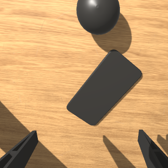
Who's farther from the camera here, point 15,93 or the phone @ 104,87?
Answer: point 15,93
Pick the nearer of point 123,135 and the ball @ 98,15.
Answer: the ball @ 98,15
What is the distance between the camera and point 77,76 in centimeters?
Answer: approx. 22.9 cm
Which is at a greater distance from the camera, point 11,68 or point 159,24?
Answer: point 11,68
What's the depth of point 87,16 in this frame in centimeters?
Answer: approx. 14.6 cm
